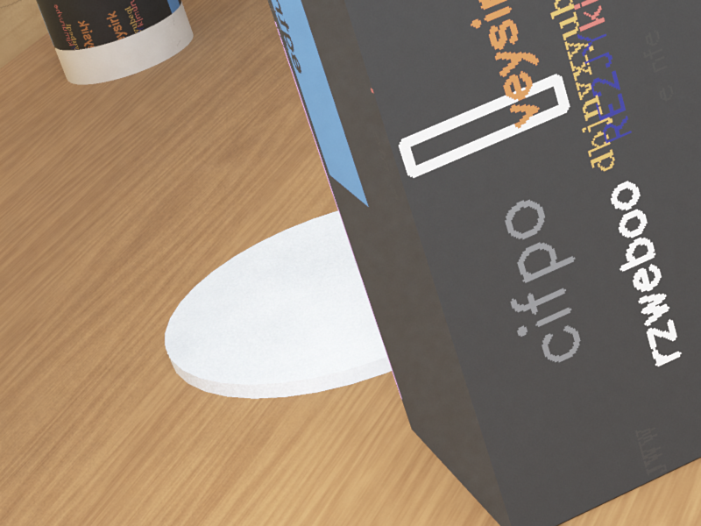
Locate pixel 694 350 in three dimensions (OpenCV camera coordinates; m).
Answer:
(0.067, 0.017, 0.363)

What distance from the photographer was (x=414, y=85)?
327mm

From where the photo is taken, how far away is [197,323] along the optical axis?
49.5 centimetres

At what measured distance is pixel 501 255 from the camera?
1.125 feet

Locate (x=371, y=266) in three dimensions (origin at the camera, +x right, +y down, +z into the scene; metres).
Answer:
(0.004, 0.001, 0.386)

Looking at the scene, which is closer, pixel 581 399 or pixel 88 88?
pixel 581 399

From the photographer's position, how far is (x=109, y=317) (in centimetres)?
52.7

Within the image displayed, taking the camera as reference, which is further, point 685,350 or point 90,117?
point 90,117

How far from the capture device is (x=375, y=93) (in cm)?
32.5

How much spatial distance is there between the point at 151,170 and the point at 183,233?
6.7 centimetres

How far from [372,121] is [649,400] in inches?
3.19

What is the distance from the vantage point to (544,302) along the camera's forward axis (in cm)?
34.9

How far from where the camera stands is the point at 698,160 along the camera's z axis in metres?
0.351

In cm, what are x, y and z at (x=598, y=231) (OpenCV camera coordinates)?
(4.7, -0.6, 34.8)

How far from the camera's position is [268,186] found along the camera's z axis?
0.582m

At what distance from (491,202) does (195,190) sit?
27.0 centimetres

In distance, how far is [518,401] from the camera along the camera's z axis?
354mm

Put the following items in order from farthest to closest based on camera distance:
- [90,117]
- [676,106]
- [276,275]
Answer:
[90,117] → [276,275] → [676,106]

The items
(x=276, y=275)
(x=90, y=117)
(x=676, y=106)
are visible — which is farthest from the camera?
(x=90, y=117)

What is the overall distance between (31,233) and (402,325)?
25.6 centimetres

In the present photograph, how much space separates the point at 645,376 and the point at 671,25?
6.9 centimetres

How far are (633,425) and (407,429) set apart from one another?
0.229 feet
